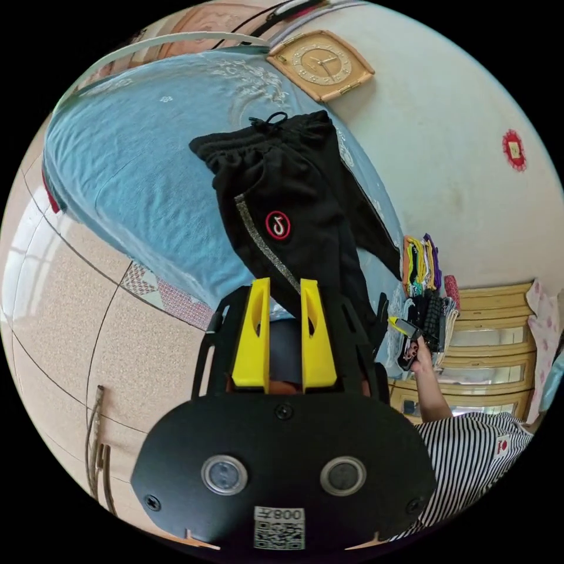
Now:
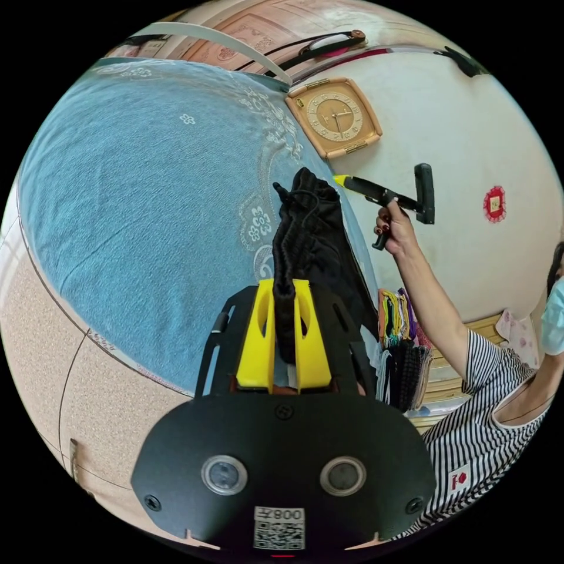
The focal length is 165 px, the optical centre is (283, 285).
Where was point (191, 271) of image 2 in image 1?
[170, 174]
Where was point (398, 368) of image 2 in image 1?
[421, 317]
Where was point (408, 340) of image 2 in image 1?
[433, 289]
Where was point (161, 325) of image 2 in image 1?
[149, 203]
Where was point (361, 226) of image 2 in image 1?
[376, 168]
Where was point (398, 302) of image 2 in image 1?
[423, 249]
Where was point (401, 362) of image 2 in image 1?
[424, 311]
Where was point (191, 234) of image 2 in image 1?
[172, 156]
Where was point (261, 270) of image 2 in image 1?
hidden
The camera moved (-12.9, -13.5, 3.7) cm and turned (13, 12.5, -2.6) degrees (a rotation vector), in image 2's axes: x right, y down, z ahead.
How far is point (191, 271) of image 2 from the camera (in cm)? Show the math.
In image 1: (170, 174)
Lens distortion: too large to triangulate
Depth by eye ~ 15.3 cm
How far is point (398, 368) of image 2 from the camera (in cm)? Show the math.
In image 1: (421, 317)
Lens distortion: too large to triangulate
Depth by eye ~ 96.9 cm
